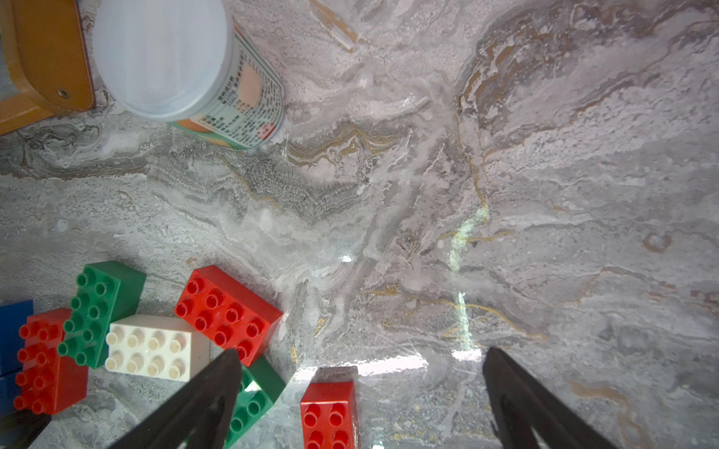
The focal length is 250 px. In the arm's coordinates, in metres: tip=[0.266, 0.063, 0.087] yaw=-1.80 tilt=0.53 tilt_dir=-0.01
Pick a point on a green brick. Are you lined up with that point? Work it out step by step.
Green brick: at (108, 283)
Going straight down, the gripper lands at: (376, 306)
Gap right in the image ≈ -0.185 m
Gap up in the image ≈ 0.013 m
Image right, in the arm's axes = (cos(yaw), sin(yaw)) = (cos(-1.80), sin(-1.80)) = (-0.227, -0.974)
Image up, in the arm's axes = (-sin(yaw), cos(yaw)) = (0.974, -0.227)
Move = gap right × image right + gap up × image up = -0.185 × (-0.227, -0.974) + 0.013 × (0.974, -0.227) = (0.055, 0.177) m
New position = tip + move = (0.266, 0.063) + (0.055, 0.177) = (0.321, 0.240) m
Length of the move = √(0.055² + 0.177²) = 0.185 m
Lined up (within 0.02 m)? 0.185 ≥ 0.02, so no
